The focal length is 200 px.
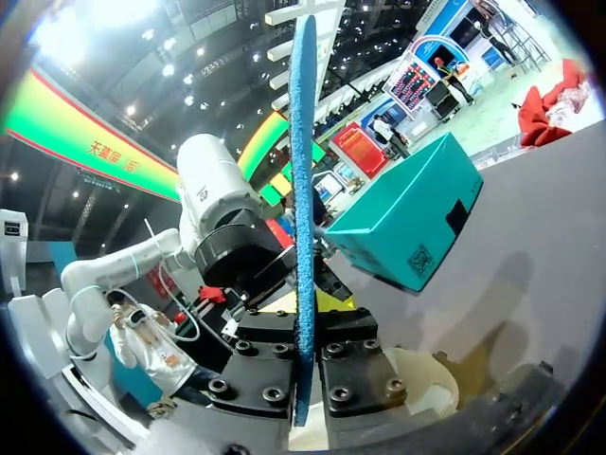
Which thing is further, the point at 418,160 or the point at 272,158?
the point at 272,158

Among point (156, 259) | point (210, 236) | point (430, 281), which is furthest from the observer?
point (156, 259)

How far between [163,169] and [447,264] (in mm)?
6783

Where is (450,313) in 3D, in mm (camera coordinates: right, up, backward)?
(188, -123, -189)

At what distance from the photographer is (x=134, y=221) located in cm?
542.4

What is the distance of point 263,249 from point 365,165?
25.783 feet

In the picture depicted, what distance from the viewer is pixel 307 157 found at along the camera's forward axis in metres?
0.075

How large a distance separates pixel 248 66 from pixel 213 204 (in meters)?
7.006

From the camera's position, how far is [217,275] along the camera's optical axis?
0.165 m

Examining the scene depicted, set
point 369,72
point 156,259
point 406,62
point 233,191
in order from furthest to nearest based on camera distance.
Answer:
point 369,72, point 406,62, point 156,259, point 233,191

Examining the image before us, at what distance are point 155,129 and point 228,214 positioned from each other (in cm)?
672.2

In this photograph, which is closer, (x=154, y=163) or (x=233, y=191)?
(x=233, y=191)

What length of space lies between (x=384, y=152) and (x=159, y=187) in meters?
8.182

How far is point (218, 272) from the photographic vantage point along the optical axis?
0.531ft

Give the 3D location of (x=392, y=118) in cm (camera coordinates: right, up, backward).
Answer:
(346.6, 400.4, -674.9)

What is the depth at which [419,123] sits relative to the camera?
5378 millimetres

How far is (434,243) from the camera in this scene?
28.3 cm

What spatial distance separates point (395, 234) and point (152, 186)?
6.938m

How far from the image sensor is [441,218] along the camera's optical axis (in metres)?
0.288

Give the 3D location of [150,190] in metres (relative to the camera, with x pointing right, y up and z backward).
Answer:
(-4.969, 0.915, -4.976)

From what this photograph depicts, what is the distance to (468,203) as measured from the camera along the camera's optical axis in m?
0.299

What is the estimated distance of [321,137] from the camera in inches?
325.86

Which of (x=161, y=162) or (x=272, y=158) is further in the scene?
(x=272, y=158)
